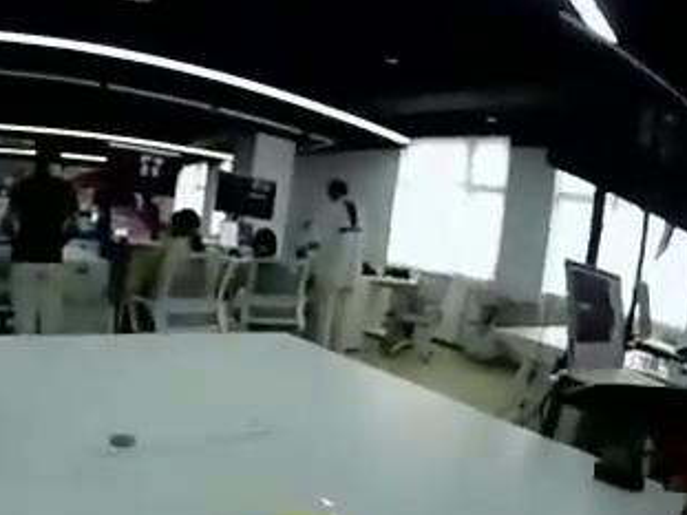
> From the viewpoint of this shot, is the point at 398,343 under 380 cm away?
no
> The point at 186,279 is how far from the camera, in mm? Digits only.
2737
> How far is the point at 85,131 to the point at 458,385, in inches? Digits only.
217.1
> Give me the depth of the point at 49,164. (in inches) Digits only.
95.5
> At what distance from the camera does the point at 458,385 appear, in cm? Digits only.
399.2
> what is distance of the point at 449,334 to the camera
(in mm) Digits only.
5153
